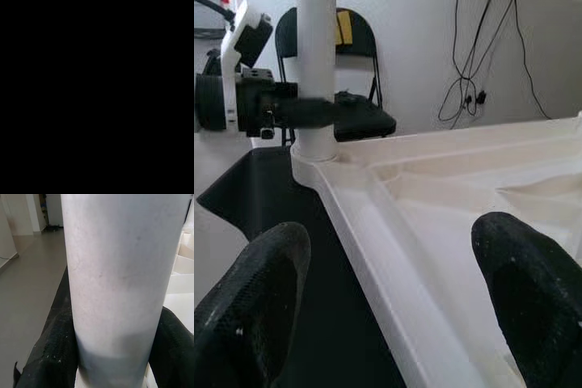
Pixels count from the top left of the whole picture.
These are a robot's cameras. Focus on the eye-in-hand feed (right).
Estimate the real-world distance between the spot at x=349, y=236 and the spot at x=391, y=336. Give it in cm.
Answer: 9.0cm
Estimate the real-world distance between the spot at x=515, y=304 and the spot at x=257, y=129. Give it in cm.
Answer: 31.0cm
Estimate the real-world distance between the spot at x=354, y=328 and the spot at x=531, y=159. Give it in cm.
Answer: 32.3cm
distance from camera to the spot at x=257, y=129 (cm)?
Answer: 32.5cm
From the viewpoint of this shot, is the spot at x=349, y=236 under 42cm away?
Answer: Yep
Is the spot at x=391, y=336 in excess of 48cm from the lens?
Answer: Nope
